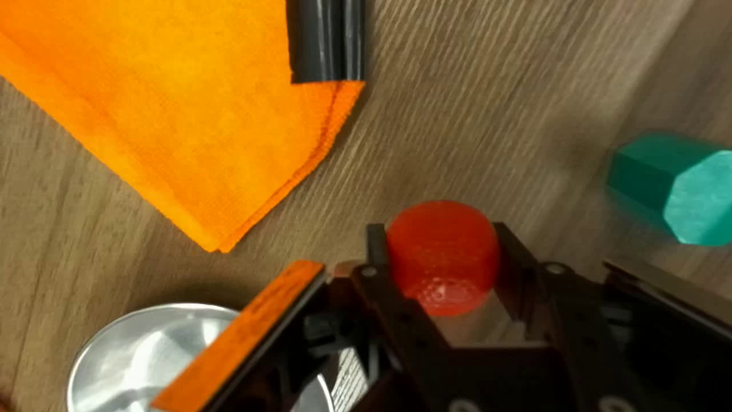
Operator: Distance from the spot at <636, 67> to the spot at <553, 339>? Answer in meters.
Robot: about 0.150 meters
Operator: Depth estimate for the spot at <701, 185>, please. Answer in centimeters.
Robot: about 15.7 centimeters
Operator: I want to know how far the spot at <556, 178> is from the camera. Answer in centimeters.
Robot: about 20.5 centimeters
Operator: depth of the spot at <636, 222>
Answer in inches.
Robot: about 8.4 inches
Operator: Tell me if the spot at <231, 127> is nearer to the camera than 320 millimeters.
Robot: yes
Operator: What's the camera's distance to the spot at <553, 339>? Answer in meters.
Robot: about 0.099 meters
